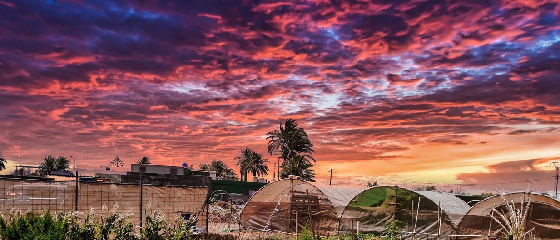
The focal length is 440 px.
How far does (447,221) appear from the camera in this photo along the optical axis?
18.0 m

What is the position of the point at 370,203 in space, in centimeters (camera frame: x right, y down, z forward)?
(416, 384, 1992)

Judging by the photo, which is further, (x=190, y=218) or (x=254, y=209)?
(x=254, y=209)

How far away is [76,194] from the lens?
13501 millimetres

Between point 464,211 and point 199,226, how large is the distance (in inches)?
458

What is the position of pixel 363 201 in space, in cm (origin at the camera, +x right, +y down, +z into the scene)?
(381, 372, 1990)

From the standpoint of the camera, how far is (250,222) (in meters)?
22.1

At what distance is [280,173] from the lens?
50431mm

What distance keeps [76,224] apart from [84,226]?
0.20m

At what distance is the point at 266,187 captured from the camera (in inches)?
879

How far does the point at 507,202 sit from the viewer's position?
4.61m

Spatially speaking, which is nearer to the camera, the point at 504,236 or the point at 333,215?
the point at 504,236

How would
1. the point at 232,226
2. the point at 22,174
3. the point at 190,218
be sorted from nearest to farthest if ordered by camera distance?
the point at 190,218, the point at 232,226, the point at 22,174

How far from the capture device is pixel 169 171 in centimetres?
4671

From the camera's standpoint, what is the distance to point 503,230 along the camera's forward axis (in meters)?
16.1

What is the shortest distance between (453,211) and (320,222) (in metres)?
6.01

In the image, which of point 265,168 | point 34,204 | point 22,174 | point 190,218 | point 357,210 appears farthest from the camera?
point 265,168

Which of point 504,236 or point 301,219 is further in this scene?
point 301,219

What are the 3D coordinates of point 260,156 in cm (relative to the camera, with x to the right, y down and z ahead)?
(-325, 611, 7258)

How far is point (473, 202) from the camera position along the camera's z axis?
2660 cm

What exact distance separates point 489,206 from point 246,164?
57.1 metres

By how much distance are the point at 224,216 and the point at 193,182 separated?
8213 millimetres

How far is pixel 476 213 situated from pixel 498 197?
1.09 meters
